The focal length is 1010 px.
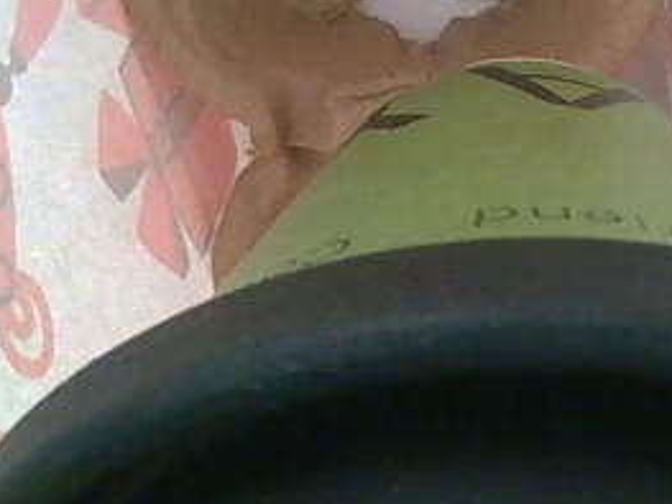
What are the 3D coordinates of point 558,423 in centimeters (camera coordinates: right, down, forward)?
(1.4, 1.0, 6.0)

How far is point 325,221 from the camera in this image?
0.311 feet

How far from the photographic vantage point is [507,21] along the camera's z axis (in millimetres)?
240

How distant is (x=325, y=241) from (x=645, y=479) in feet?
0.128

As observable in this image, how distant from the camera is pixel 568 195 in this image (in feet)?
0.276

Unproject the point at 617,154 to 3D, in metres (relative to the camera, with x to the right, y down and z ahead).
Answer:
(0.029, -0.010, 0.100)

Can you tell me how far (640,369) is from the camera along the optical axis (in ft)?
0.184

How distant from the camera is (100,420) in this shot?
2.47 inches

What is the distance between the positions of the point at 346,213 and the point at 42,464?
1.54 inches

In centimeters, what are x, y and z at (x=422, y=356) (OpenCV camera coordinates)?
(0.5, 0.6, 5.8)

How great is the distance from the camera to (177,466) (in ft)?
0.226

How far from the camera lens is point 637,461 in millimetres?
57

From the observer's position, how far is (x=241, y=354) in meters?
0.060

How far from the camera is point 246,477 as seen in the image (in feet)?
0.215

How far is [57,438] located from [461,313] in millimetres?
26

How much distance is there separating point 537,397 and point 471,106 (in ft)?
0.214
